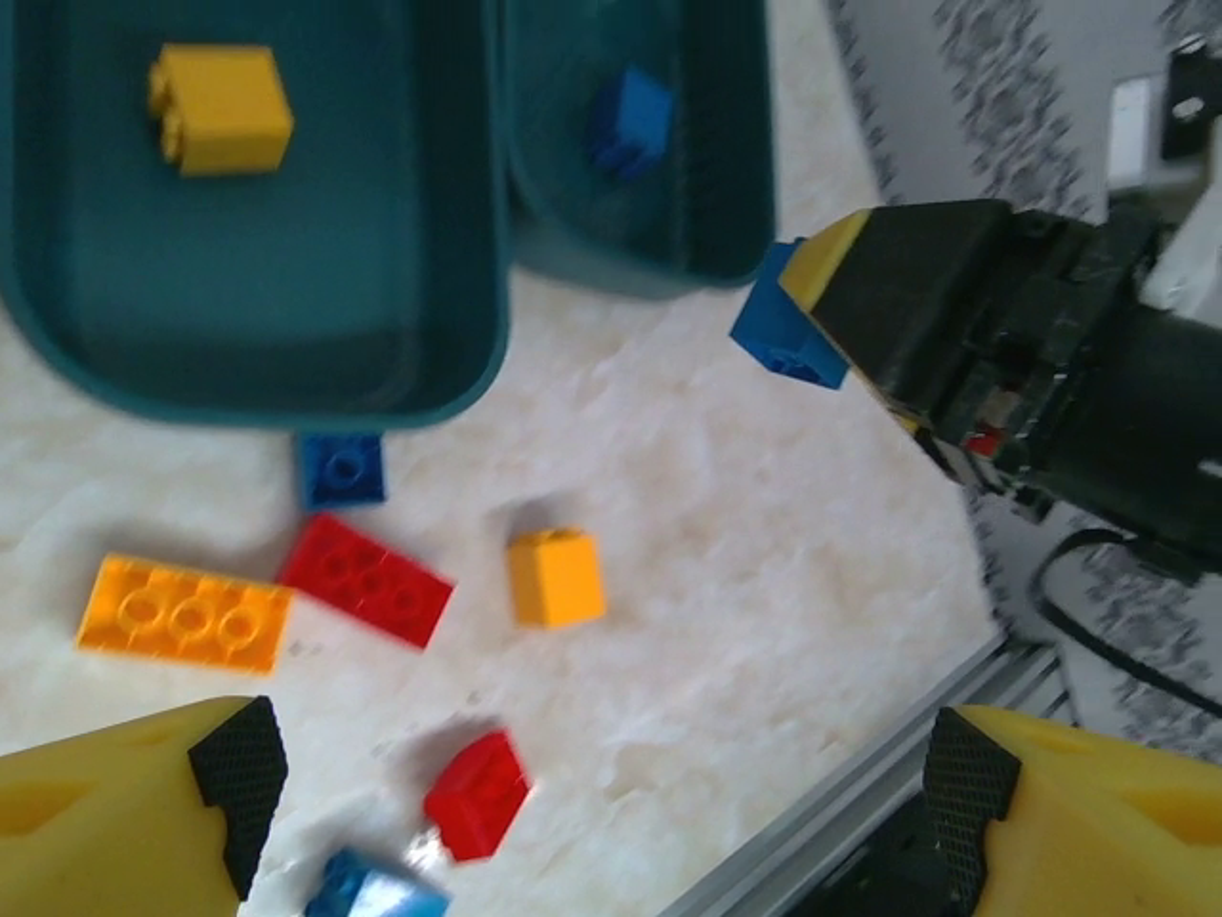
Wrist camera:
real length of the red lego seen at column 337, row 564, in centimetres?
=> 6.5 cm
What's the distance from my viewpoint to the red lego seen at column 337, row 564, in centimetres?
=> 29.6 cm
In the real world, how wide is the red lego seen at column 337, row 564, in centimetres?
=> 2.9 cm
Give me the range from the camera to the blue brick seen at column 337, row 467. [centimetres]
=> 30.1 cm
